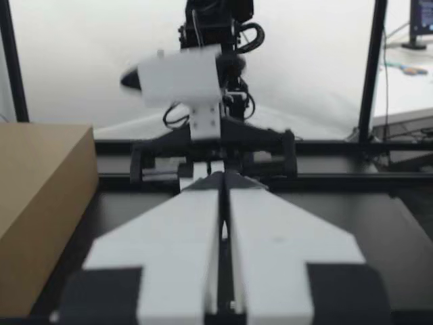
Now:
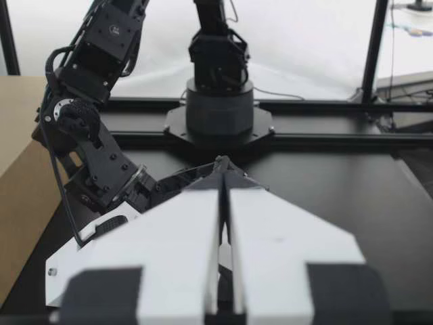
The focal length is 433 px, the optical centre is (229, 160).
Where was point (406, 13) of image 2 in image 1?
[401, 52]
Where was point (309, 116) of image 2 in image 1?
[308, 156]
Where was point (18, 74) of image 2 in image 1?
[27, 120]
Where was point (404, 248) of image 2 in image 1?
[403, 288]
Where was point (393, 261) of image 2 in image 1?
[392, 300]
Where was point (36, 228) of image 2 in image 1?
[44, 273]
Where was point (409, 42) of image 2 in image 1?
[404, 81]
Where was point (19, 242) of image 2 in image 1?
[28, 288]
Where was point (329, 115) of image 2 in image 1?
[328, 155]
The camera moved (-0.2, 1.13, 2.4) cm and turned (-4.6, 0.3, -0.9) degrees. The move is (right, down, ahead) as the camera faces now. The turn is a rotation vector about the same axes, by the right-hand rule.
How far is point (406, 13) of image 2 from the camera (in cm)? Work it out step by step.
Same point in image 1: (401, 52)
Lens distortion: small
With the camera's turn undone = (401, 52) rotated by (4.6, -0.3, 0.9) degrees = (404, 17)
Parallax in y = 17 - 13 = 4 px, too small to triangulate
Depth ≈ 171.9 cm
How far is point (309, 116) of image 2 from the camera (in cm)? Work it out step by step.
Same point in image 1: (308, 156)
Lens distortion: small
With the camera's turn undone = (308, 156) rotated by (4.6, -0.3, 0.9) degrees = (306, 122)
Parallax in y = 122 - 116 = 6 px, too small to triangulate
Depth ≈ 87.5 cm
